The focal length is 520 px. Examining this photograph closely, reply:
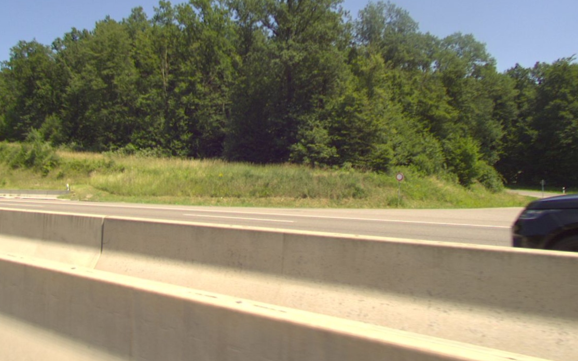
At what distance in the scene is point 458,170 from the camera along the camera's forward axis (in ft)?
196

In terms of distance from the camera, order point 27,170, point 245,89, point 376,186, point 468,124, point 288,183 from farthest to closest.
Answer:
1. point 468,124
2. point 27,170
3. point 245,89
4. point 376,186
5. point 288,183

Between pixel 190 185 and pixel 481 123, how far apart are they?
50691 mm

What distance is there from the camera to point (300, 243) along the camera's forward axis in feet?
39.5

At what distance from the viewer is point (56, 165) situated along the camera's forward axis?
186ft

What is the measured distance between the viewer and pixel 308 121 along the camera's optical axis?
50.0 m

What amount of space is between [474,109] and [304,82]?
24080 millimetres

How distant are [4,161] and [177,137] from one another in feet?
87.5

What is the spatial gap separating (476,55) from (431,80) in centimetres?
1212

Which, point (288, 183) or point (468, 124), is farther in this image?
point (468, 124)

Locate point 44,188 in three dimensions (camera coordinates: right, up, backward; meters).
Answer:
(-26.51, -0.86, -53.47)

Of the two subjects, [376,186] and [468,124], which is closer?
[376,186]

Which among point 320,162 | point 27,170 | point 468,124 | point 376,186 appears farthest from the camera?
point 468,124

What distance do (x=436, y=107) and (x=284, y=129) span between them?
17.6 meters

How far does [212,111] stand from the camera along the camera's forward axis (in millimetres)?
68890

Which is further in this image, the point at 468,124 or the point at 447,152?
the point at 468,124

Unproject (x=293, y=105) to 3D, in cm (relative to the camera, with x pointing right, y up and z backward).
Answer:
(40, 738, -5246)

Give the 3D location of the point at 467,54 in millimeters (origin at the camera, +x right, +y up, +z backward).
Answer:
(23923, 16598, -73749)

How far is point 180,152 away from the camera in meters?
61.3

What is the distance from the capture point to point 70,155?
6146 centimetres

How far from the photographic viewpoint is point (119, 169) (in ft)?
160

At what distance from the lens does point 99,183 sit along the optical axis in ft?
150

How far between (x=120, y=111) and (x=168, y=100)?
811cm
